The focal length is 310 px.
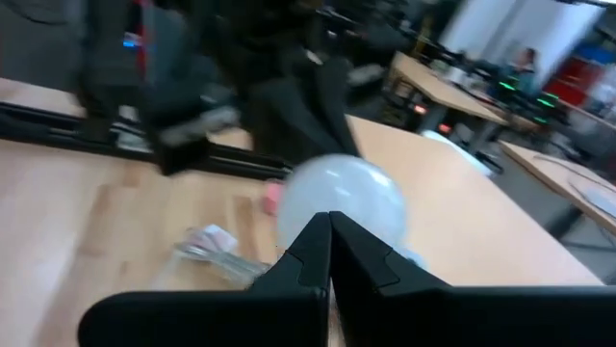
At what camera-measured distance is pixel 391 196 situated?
5.68 inches

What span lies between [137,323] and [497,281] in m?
0.769

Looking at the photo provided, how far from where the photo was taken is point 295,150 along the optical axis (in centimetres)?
18.7

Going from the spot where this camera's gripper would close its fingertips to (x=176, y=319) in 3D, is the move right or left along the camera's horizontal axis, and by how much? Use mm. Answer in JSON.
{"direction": "left", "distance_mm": 25}

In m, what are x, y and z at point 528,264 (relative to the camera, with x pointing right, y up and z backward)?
(0.543, -0.225, -0.755)

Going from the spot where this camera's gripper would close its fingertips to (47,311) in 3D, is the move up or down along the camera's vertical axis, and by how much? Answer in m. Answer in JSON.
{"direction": "down", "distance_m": 0.122}

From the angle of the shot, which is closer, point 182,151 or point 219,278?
point 182,151

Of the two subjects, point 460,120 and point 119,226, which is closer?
point 119,226

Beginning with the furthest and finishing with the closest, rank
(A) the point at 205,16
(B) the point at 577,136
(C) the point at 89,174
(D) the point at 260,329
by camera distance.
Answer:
(B) the point at 577,136 → (C) the point at 89,174 → (A) the point at 205,16 → (D) the point at 260,329

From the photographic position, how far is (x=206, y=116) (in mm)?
179

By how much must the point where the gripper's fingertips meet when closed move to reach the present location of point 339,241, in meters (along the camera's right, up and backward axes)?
(-0.001, 0.000, 0.024)

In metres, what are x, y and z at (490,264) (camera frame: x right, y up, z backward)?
(0.411, -0.205, -0.691)

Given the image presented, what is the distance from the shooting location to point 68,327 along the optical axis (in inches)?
12.18

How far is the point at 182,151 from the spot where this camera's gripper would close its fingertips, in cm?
11.3

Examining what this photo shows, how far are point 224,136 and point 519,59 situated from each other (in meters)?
4.480

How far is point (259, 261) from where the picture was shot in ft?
1.524

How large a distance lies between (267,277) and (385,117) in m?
3.656

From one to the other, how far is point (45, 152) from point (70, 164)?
0.143ft

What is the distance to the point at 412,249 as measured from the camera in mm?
626

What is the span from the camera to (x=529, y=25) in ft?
12.192

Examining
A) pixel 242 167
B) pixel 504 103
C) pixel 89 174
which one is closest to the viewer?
pixel 89 174

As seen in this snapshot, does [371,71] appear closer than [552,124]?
Yes

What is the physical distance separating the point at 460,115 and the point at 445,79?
0.406 meters

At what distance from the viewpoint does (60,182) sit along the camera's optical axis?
17.58 inches

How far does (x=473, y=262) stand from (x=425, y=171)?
1.281 ft

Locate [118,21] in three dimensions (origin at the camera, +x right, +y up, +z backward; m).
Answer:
(-0.260, 0.209, -0.432)

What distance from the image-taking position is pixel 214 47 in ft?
0.714
